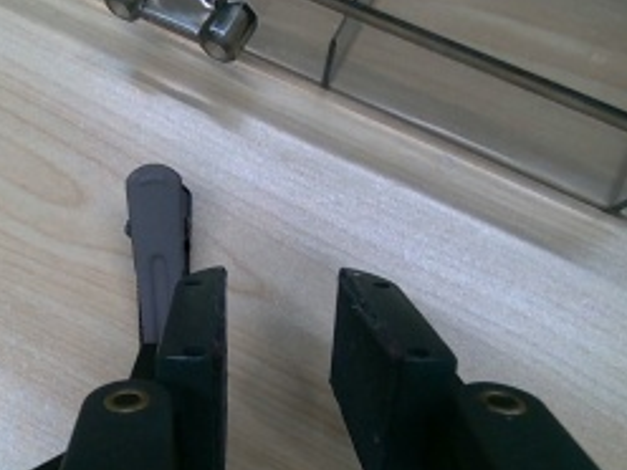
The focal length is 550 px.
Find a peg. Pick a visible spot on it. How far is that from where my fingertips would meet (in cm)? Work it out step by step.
Where the fingertips would meet: at (280, 327), depth ≈ 11.2 cm
Peg: at (158, 236), depth ≈ 11.7 cm
Forward = object depth - fingertip depth = 11.7 - 11.2 = 0.5 cm
Right of the fingertips ≈ -2.6 cm
Down from the fingertips ≈ -1.9 cm
Total distance = sqrt(forward^2 + right^2 + down^2) = sqrt(0.5^2 + (-2.6)^2 + (-1.9)^2) = 3.3 cm
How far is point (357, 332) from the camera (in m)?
0.08
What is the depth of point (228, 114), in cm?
13.4
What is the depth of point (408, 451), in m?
0.07
